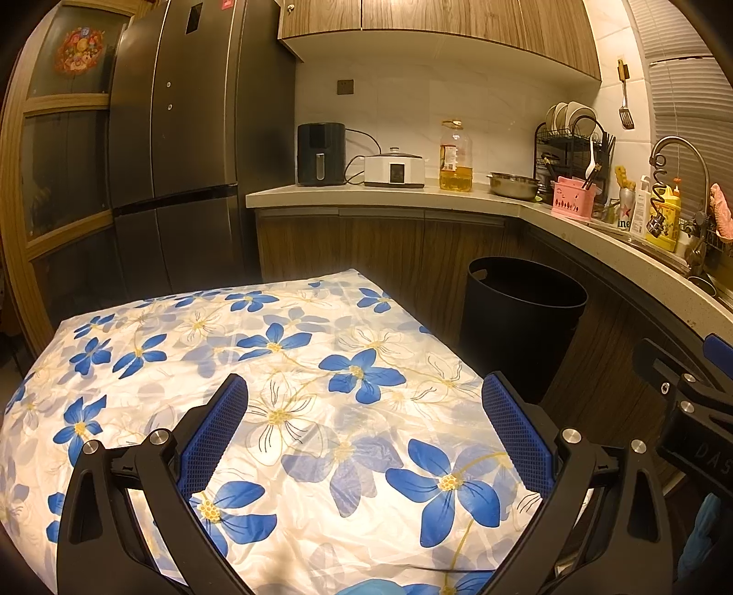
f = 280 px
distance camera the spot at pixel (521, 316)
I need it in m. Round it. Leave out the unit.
0.35
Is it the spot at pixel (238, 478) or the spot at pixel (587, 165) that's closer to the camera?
spot at pixel (238, 478)
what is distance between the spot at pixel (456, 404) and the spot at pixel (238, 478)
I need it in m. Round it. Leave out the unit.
0.23
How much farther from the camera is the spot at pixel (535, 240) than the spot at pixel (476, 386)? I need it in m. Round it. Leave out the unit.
0.47
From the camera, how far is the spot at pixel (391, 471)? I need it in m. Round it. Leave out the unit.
0.21
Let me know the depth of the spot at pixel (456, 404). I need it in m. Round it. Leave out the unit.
0.28
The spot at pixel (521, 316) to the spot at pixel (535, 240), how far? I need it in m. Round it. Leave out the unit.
0.59
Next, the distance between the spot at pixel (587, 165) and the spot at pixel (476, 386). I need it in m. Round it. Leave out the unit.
1.39
